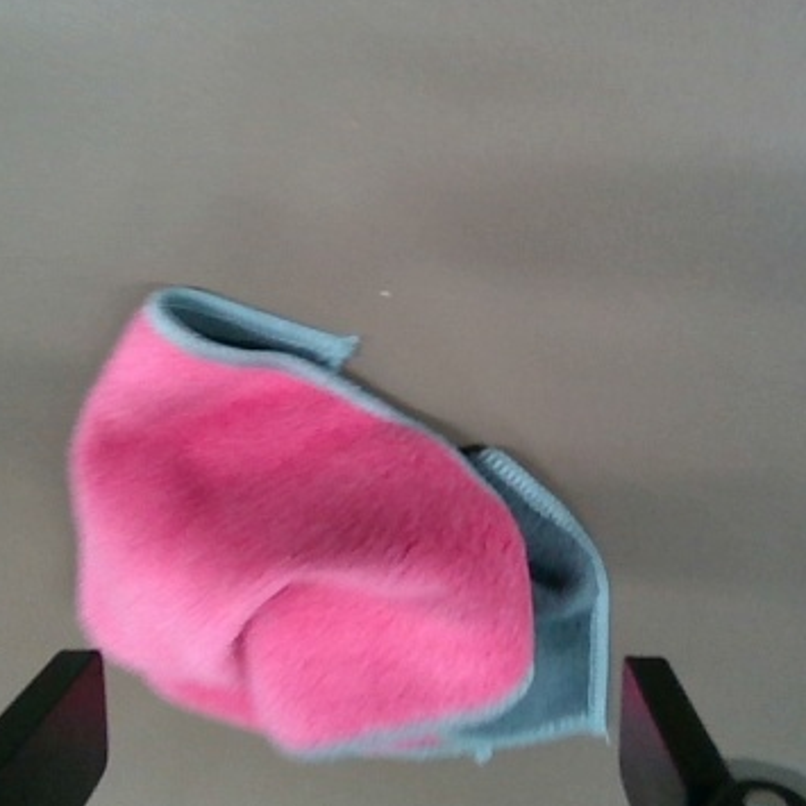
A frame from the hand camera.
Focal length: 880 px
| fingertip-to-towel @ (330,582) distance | 0.057m |
